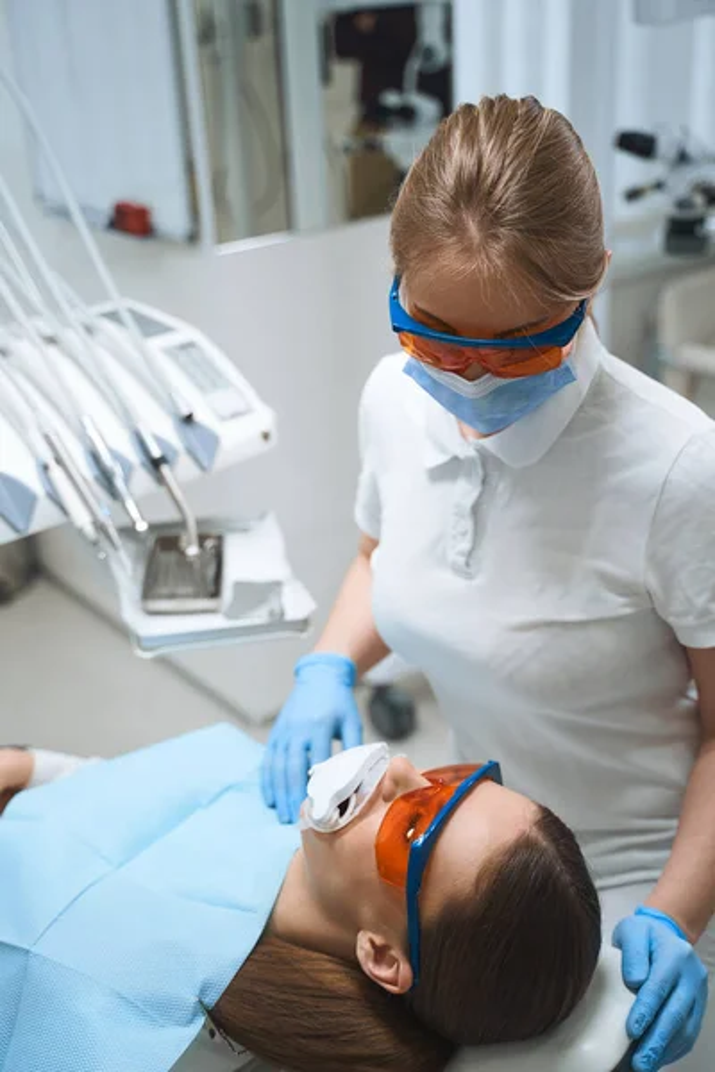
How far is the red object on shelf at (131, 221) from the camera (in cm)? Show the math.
Opposite edges: (109, 223), (153, 223)
Real size ~ 7.7 cm
Size in pixels = 153 - 109 = 44 px
Focal length ~ 1120 px
Distance from the camera = focal length * real size / size in pixels = 1120 * 7.7 / 44 = 196.0 cm
